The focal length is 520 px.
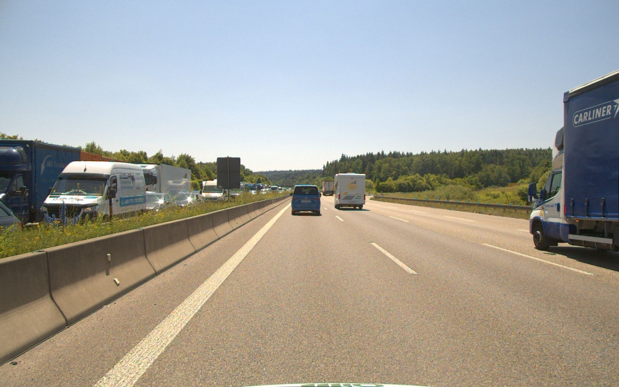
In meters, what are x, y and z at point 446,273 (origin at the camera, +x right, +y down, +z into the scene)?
(2.42, 1.47, 9.58)

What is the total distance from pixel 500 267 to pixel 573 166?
439cm

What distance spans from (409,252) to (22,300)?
924cm

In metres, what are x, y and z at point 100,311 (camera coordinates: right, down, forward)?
(-2.60, 1.40, 6.31)

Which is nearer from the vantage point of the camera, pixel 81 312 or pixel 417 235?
pixel 81 312

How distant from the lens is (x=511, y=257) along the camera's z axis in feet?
39.6

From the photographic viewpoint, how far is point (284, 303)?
22.6 feet

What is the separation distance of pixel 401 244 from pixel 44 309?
1058 centimetres

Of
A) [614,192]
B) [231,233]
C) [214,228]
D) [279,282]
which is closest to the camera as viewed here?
[279,282]

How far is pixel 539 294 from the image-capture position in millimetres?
7732

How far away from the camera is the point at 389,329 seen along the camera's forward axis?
5.68 meters

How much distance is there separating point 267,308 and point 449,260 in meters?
6.06

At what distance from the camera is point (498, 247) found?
14101 millimetres

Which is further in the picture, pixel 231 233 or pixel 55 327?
pixel 231 233

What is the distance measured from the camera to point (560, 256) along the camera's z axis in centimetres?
1219

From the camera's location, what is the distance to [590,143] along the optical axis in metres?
11.7

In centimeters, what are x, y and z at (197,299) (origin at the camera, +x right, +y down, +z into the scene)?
(-161, 142, 713)

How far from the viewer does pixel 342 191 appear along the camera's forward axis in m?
43.1

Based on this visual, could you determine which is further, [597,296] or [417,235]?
[417,235]

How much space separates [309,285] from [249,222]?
15.4 metres

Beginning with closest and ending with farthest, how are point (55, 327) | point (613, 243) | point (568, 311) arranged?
point (55, 327) → point (568, 311) → point (613, 243)

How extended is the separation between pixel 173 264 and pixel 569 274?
751 centimetres

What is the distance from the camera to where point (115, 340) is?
16.9ft
